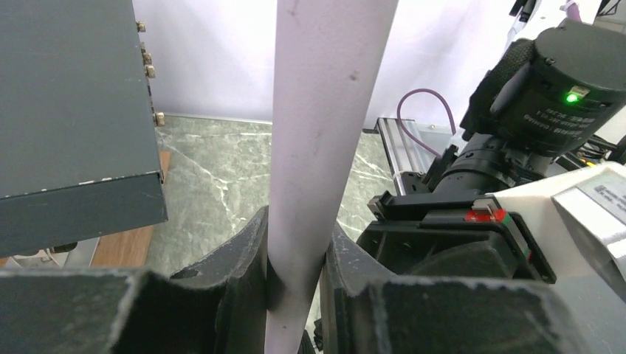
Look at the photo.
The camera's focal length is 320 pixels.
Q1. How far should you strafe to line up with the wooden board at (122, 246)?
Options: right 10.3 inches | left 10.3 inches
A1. left 10.3 inches

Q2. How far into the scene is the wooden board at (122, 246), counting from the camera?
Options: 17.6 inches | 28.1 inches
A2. 17.6 inches

